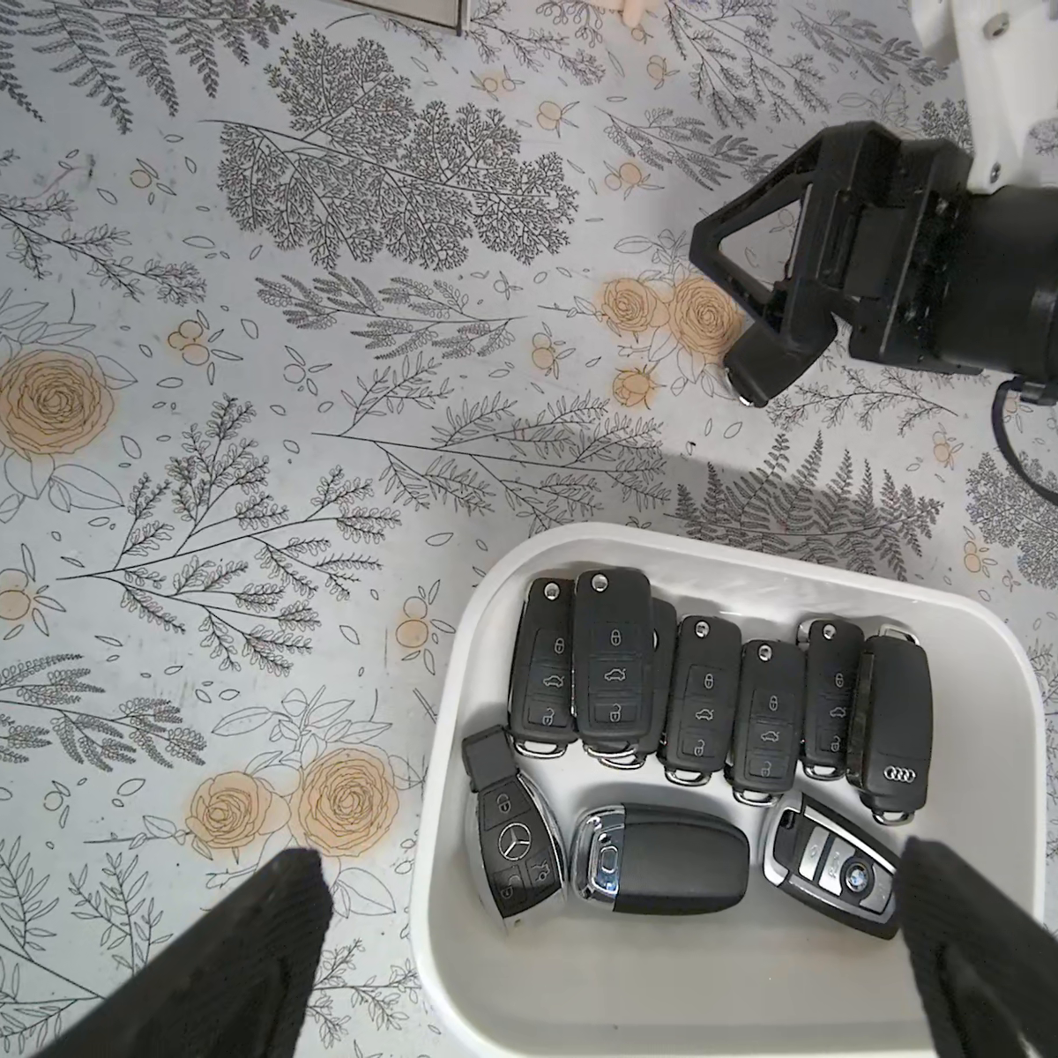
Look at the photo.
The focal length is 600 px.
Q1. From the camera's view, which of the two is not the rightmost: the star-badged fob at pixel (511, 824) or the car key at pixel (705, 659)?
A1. the star-badged fob

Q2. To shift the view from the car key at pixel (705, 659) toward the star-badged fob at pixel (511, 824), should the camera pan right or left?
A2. left

